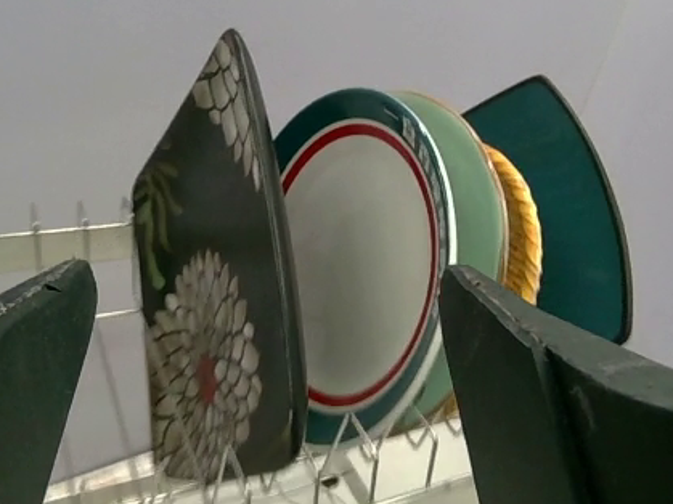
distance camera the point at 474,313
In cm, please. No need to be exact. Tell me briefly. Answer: Approximately 12 centimetres.
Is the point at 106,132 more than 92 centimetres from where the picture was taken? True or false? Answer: false
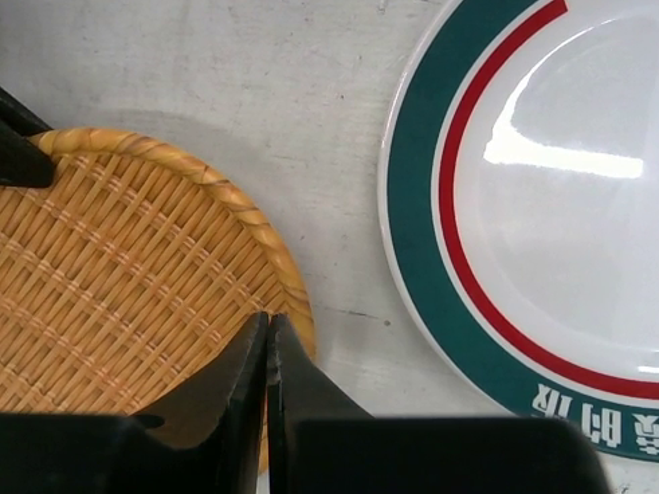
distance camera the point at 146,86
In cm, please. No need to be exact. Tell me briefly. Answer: Approximately 24 centimetres.
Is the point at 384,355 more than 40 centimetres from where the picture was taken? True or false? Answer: false
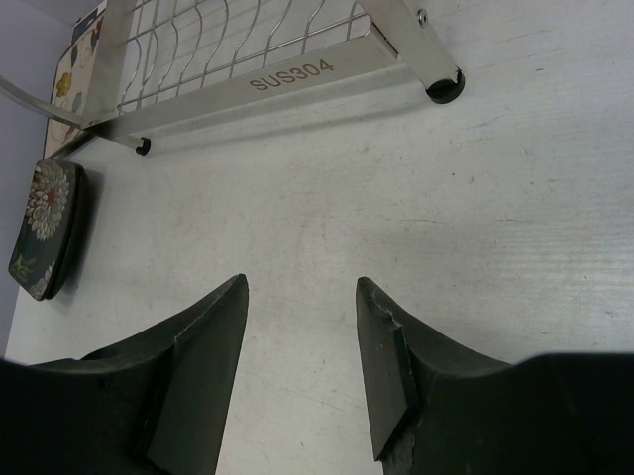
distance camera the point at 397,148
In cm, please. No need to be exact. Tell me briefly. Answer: Approximately 26 centimetres.
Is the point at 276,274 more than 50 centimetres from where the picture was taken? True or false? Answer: false
